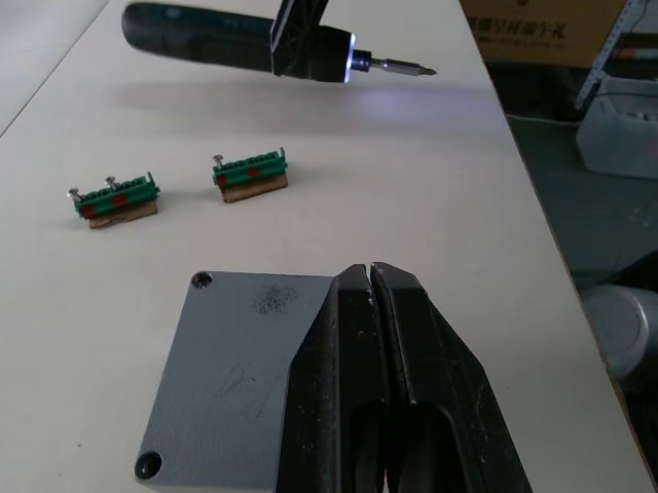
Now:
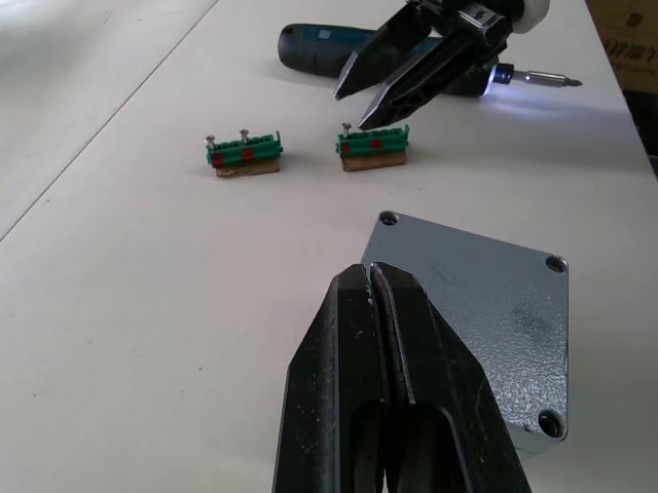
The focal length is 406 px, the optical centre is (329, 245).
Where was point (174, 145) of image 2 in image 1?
[42, 199]
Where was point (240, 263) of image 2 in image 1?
[117, 321]
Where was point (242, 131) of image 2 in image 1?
[108, 179]
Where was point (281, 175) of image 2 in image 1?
[159, 216]
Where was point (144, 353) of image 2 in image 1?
[12, 444]
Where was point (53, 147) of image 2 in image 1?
out of view
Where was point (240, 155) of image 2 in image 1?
[111, 203]
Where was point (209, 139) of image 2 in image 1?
[72, 192]
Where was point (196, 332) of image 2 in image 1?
[72, 407]
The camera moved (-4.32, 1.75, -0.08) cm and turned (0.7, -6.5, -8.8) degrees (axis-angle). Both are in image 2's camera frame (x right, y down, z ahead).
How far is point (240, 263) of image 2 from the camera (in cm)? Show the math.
Match in image 1: (117, 321)
Lens distortion: small
Corrected for the turn = (117, 321) rotated by (-0.7, 6.5, 8.8) degrees = (163, 294)
Disparity in x = 163 - 240 = -77 px
Pixels from centre = 163 - 329 = -166 px
Depth = (focal length * move right - pixels from centre * move ahead) / disparity = (406 * (-4.32) - (-166) * (-0.08)) / (-77) = (-1753.92 - 13.28) / (-77) = -1767.2 / (-77) = 23.0 cm
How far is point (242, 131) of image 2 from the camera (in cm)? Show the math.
Match in image 1: (108, 179)
Lens distortion: small
Corrected for the turn = (108, 179) rotated by (-0.7, 6.5, 8.8) degrees = (176, 159)
Disparity in x = 176 - 242 = -66 px
Pixels from centre = 176 - 329 = -153 px
Depth = (focal length * move right - pixels from centre * move ahead) / disparity = (406 * (-4.32) - (-153) * (-0.08)) / (-66) = (-1753.92 - 12.24) / (-66) = -1766.16 / (-66) = 26.8 cm
